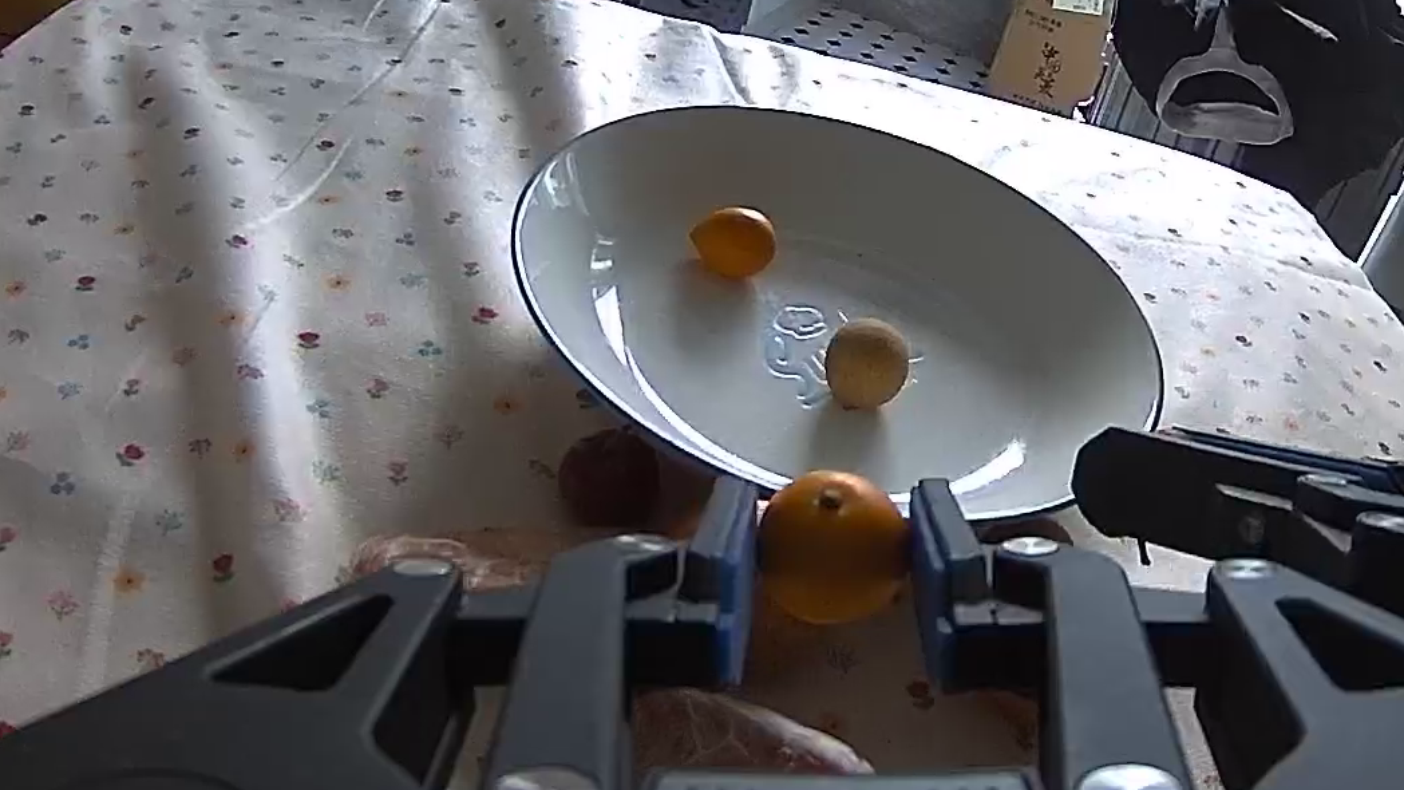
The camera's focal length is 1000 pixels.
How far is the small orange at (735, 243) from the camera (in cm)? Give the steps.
Actual size ~ 2.8 cm
Edge pixels: (691, 243), (775, 243)
Apparent size = 775 - 691 = 84 px
Depth = focal length * actual size / apparent size = 1000 * 2.8 / 84 = 33.3 cm
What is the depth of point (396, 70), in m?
0.412
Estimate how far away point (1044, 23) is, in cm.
239.2
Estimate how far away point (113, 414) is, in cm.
21.2
